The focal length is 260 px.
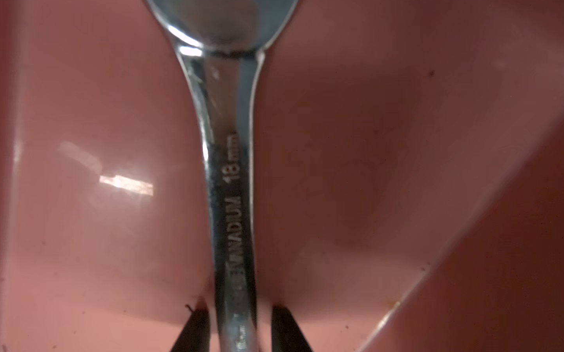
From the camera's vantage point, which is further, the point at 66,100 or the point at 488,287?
the point at 488,287

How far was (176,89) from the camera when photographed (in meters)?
0.058

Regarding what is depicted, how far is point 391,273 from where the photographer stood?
0.313 ft

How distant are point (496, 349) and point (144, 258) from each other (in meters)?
0.099

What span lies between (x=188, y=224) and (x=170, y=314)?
35 millimetres

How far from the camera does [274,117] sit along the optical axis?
0.066 m

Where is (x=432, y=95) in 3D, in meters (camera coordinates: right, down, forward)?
(0.036, -0.019, 0.072)

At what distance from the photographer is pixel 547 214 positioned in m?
0.078

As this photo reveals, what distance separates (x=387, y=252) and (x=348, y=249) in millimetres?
13

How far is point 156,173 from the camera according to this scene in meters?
0.066

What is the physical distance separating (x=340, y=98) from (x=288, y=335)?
0.065m

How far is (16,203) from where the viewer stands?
0.061 meters

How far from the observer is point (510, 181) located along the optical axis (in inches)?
3.39

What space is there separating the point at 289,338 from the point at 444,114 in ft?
0.234

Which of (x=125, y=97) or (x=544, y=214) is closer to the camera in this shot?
(x=125, y=97)

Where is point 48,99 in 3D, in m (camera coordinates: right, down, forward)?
(-0.053, -0.016, 0.052)

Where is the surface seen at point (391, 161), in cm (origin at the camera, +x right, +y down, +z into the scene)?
(2.9, -0.4, 7.7)

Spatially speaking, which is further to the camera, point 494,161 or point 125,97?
point 494,161

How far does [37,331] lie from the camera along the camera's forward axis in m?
0.080

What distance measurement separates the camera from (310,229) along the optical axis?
0.081 meters
